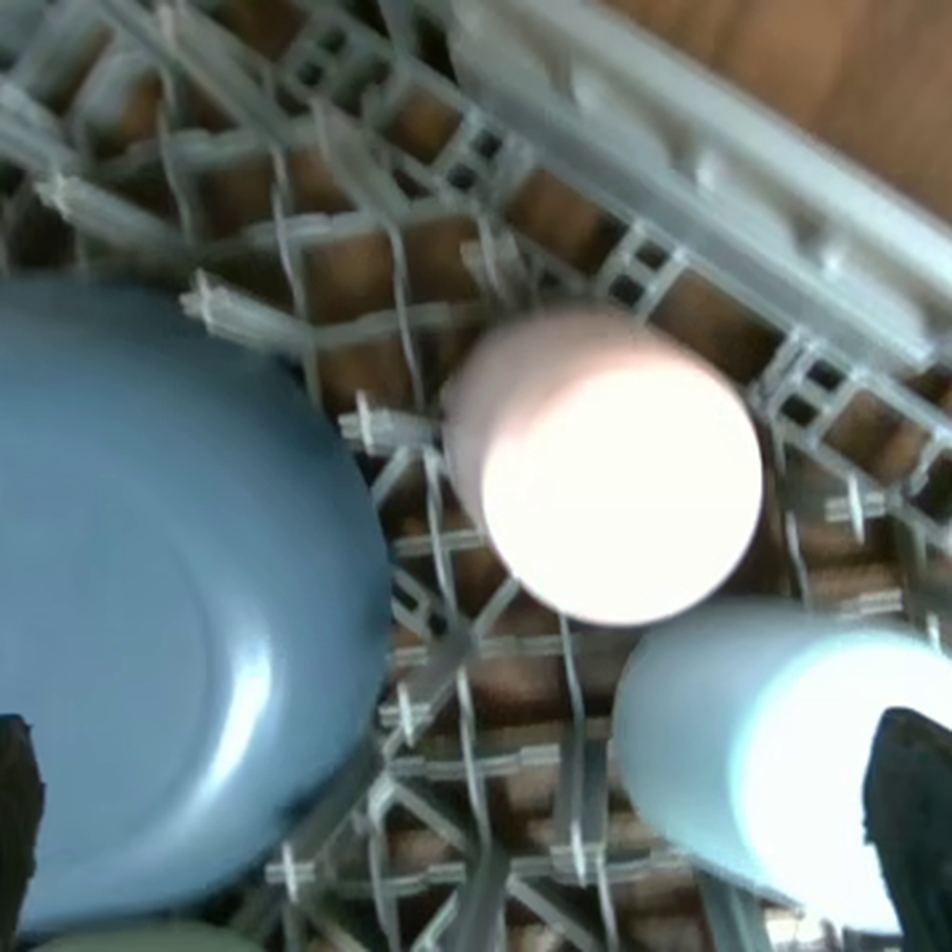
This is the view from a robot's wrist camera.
From the jaws, how far left or right is the pink cup?
=> Approximately 0.030 meters right.
In this wrist-cam shot, is the blue plate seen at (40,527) on the left or the right side of the fingers?
=> left
Would moving the gripper 0.05 meters in its pointing direction leave it still before the pink cup?
=> Yes.
In the wrist camera, up or down from the end effector centerline, how far is the pink cup?
=> Target offset 0.004 meters up.
Compute the depth of the blue plate in camera coordinates.
=> The blue plate sits about 0.213 meters away.
